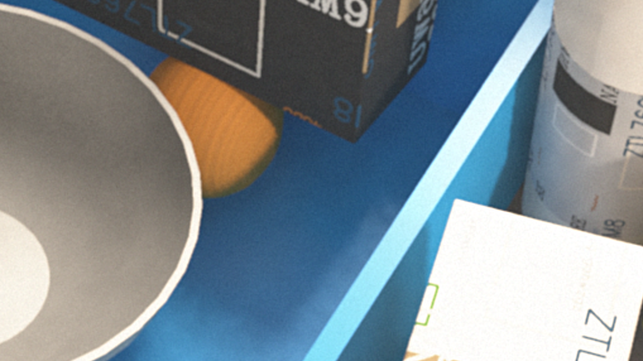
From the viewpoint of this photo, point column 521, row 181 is 25.2 inches away.
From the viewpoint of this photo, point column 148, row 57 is 27.2 inches away.
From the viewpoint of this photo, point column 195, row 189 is 21.3 inches away.
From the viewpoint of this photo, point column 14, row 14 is 22.6 inches away.
